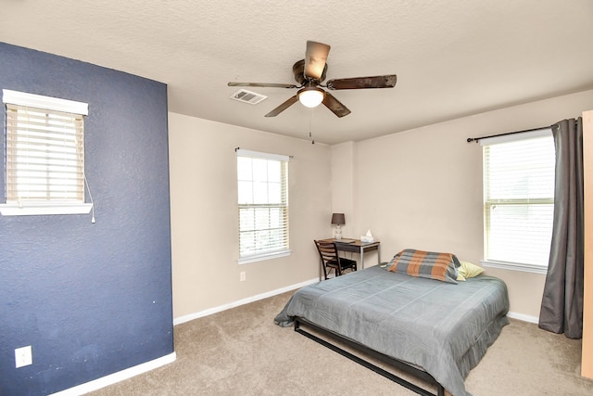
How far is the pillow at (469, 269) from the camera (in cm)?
337.1
